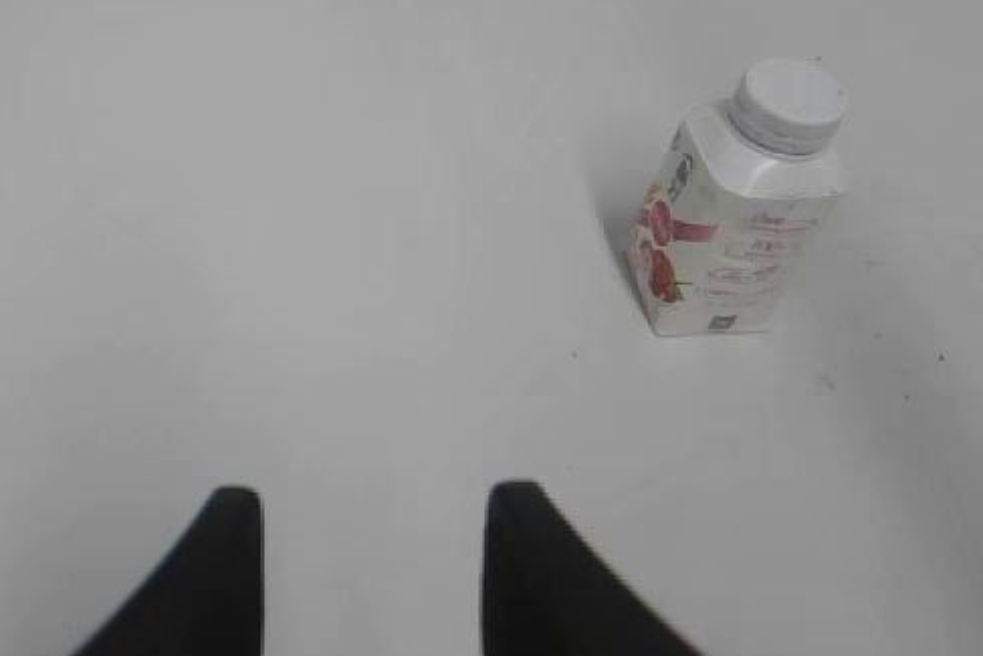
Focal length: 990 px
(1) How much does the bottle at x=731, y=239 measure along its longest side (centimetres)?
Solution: 12.7 centimeters
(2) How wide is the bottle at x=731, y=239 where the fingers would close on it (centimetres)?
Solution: 6.2 centimeters
